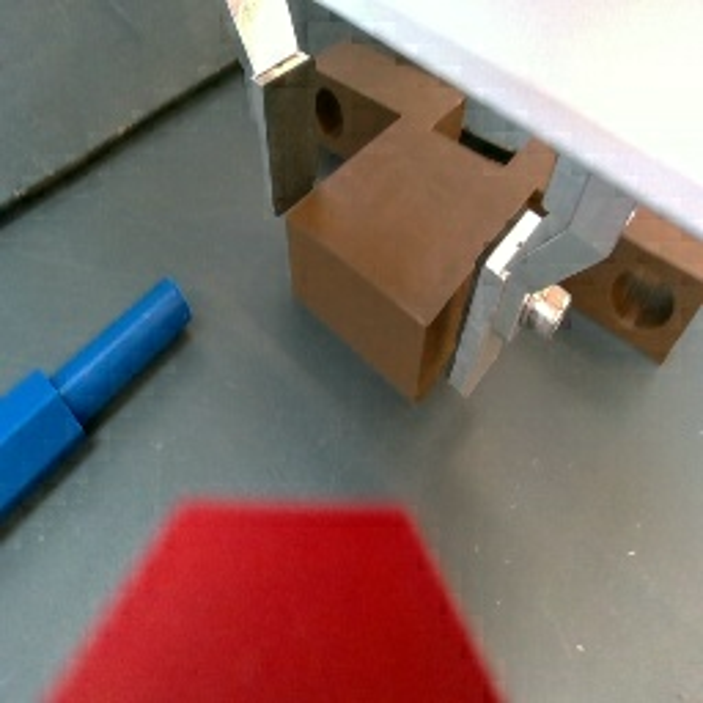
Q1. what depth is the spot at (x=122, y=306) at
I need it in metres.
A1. 0.171 metres

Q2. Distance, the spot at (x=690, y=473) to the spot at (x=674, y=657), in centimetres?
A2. 4.6 centimetres

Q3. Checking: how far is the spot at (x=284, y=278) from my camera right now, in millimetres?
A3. 178 millimetres

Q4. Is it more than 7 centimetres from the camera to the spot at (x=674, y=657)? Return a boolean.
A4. True

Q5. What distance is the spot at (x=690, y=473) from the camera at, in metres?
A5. 0.134 metres

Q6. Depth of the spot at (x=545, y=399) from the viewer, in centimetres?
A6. 14.8 centimetres

